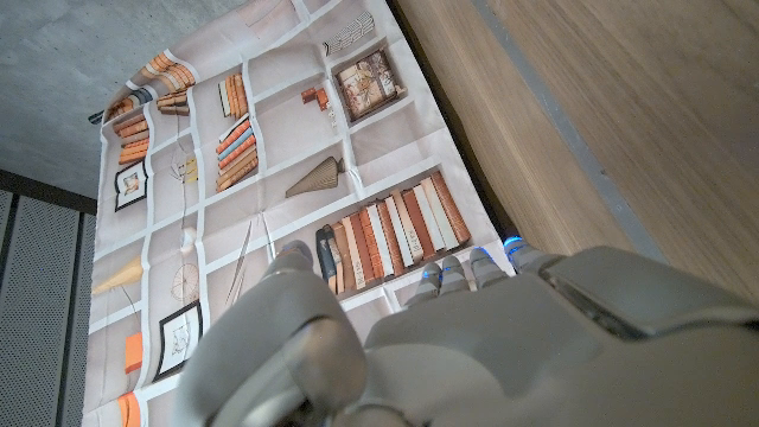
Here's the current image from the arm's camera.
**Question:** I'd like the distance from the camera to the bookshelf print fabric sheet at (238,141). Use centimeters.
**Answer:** 62.0 cm

